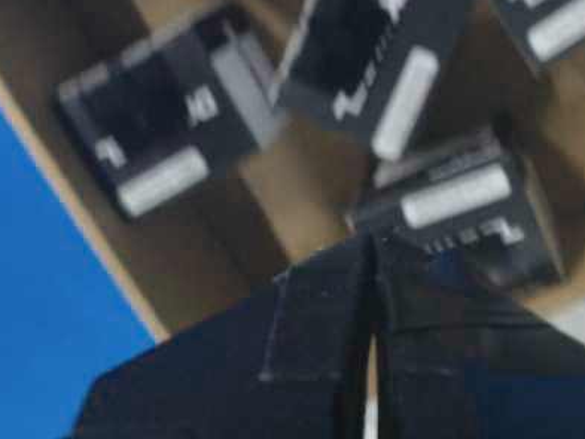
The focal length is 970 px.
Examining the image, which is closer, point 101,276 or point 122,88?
point 122,88

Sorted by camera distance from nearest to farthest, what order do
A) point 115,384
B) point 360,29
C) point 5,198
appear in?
point 115,384 → point 360,29 → point 5,198

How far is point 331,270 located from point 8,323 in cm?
32.3

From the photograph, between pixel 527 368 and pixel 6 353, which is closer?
pixel 527 368

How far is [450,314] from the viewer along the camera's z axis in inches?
4.25

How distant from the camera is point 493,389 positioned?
0.283ft

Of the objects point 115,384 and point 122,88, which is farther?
point 122,88

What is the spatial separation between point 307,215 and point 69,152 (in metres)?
0.099

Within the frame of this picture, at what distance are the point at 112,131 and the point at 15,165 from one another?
0.288 feet

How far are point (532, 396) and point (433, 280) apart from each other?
0.128 feet

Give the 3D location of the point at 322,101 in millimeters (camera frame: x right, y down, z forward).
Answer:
(10, -37, 309)

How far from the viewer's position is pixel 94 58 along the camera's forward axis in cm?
37.2

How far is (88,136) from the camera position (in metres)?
0.329

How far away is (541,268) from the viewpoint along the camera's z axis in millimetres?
313

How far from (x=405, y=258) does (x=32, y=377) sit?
32.9 cm

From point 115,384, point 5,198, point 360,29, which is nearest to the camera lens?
point 115,384

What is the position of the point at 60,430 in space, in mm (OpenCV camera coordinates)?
(-104, 95, 437)

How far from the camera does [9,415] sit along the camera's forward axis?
1.442 feet

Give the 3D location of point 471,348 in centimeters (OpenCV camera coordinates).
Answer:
(1.8, 1.3, 9.7)

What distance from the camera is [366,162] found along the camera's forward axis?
1.207ft

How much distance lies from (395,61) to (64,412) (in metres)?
0.231

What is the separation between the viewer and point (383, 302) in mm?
117

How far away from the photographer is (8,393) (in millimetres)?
436
